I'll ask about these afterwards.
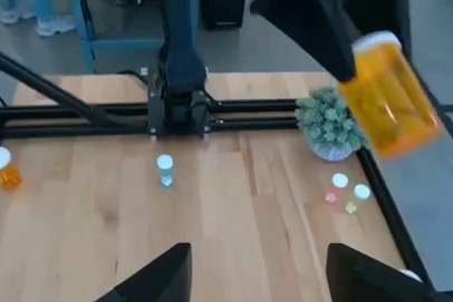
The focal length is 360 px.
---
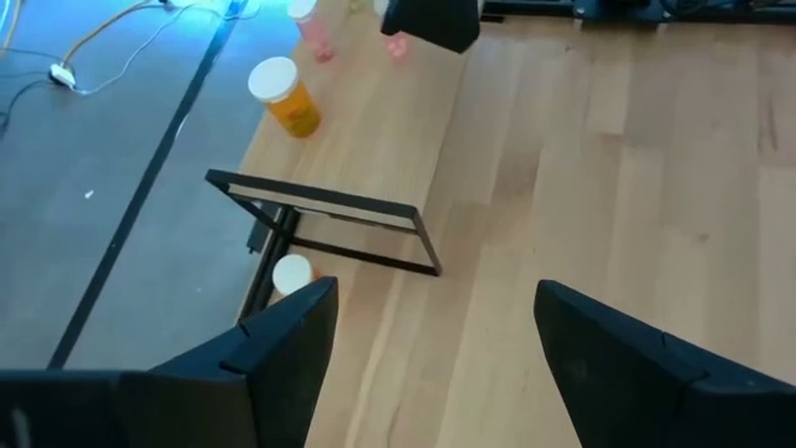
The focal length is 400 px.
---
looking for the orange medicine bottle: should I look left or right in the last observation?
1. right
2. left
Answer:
2
